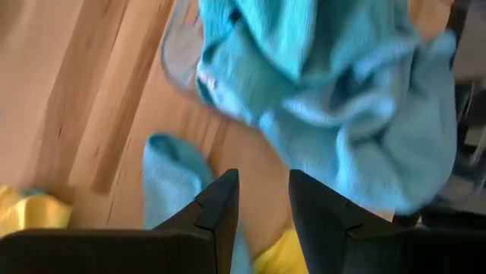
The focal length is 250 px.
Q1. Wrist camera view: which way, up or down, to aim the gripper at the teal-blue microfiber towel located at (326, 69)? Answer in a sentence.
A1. To face the teal-blue microfiber towel located at (326, 69) head-on, the arm should shift in its camera frame up.

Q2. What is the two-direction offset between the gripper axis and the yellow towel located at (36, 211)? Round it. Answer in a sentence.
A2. The alignment correction needed for the yellow towel located at (36, 211) in the tool frame is 19 cm left and 8 cm down.

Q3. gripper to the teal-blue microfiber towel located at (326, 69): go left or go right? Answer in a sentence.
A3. In this image, the teal-blue microfiber towel located at (326, 69) sits on the gripper's right.

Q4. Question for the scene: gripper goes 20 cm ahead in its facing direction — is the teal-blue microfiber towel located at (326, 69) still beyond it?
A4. No.

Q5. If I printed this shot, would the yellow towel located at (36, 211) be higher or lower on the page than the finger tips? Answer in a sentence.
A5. In the shot, the yellow towel located at (36, 211) appears lower than the finger tips.

